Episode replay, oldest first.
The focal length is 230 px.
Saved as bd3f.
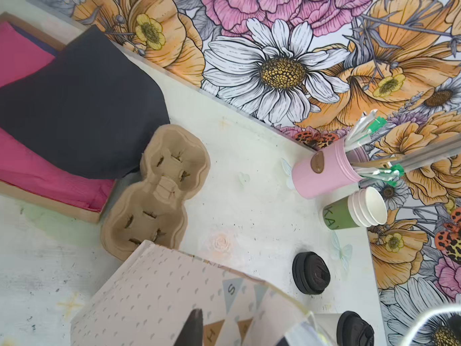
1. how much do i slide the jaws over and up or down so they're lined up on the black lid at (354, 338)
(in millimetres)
219 mm to the right, then 304 mm down
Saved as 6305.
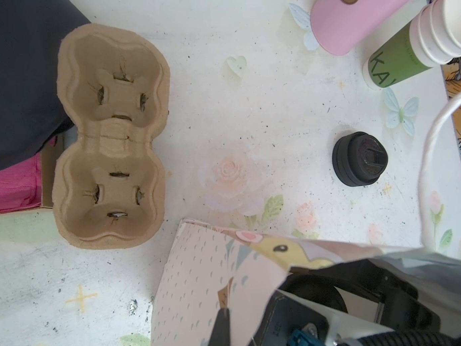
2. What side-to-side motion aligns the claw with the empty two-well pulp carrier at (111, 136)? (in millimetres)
122 mm to the left
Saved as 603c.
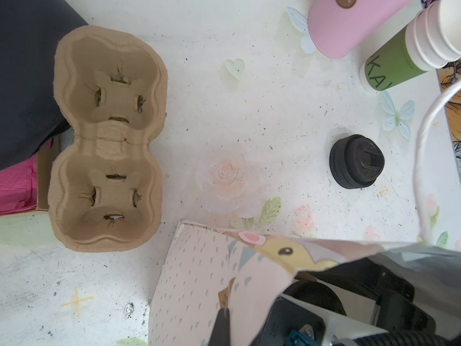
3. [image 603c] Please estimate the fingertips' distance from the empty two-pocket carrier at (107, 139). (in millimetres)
Roughly 215 mm
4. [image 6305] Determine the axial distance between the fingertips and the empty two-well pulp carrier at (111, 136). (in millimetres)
Roughly 175 mm
